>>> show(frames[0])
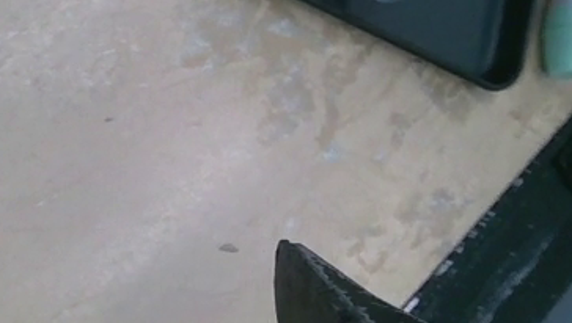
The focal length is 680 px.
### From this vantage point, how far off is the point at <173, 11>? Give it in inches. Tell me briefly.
The point at <173, 11> is at a depth of 17.9 inches.

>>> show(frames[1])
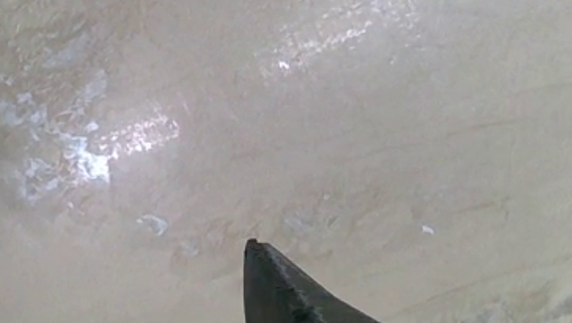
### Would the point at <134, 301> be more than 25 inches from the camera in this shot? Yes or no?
No

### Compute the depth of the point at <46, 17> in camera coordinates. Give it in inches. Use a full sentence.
The z-distance from the camera to the point at <46, 17> is 10.3 inches.

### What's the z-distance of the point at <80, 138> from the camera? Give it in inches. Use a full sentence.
The distance from the camera to the point at <80, 138> is 11.3 inches.

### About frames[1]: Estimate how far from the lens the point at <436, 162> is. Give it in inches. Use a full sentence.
From the lens, the point at <436, 162> is about 13.5 inches away.

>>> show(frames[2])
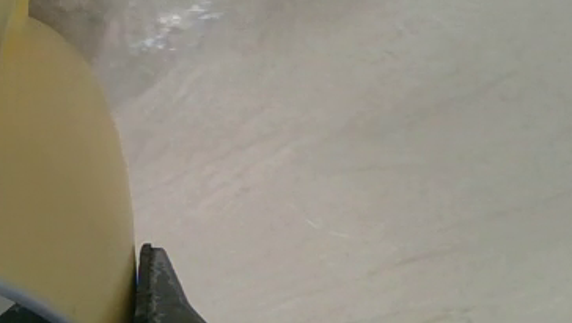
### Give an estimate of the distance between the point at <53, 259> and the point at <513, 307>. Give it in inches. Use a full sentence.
The vector from the point at <53, 259> to the point at <513, 307> has a length of 9.7 inches.

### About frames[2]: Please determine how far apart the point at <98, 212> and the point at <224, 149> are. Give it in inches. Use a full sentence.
distance from the point at <98, 212> to the point at <224, 149> is roughly 4.0 inches

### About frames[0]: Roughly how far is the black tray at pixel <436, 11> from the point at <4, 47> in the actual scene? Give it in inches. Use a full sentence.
The vector from the black tray at pixel <436, 11> to the point at <4, 47> has a length of 14.1 inches.

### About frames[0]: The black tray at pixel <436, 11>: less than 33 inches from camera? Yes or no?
Yes

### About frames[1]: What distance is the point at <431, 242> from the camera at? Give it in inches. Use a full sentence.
The point at <431, 242> lies at roughly 14.3 inches from the camera.

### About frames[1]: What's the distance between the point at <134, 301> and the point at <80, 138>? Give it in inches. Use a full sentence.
The actual distance between the point at <134, 301> and the point at <80, 138> is close to 3.6 inches.

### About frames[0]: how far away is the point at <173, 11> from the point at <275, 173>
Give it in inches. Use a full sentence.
The distance from the point at <275, 173> to the point at <173, 11> is 5.4 inches.

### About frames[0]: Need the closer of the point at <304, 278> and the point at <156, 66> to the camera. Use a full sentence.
The nearer to the camera, of the point at <304, 278> and the point at <156, 66>, is the point at <304, 278>.

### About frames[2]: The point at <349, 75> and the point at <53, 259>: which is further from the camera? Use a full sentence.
Out of the point at <349, 75> and the point at <53, 259>, the one further from the camera is the point at <349, 75>.

